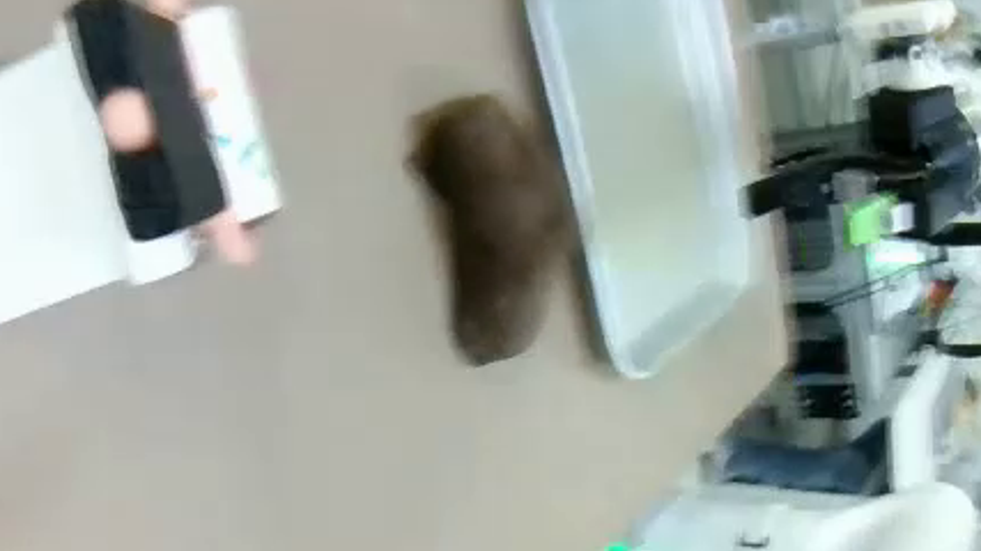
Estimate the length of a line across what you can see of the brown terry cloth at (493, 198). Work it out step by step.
True size ≈ 17.1 cm
Opposite edges: (470, 98), (529, 346)
Size in pixels = √((529 − 470)² + (346 − 98)²) = 255 px
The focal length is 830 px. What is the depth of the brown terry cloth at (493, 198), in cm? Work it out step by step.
Distance = focal length × true size ÷ size in pixels = 830 × 17.1 ÷ 255 = 55.7 cm
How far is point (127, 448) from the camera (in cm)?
38.6
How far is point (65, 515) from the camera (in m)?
0.361
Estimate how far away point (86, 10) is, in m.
0.215
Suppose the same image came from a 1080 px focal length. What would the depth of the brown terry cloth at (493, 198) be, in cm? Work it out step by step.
Distance = focal length × true size ÷ size in pixels = 1080 × 17.1 ÷ 255 = 72.4 cm
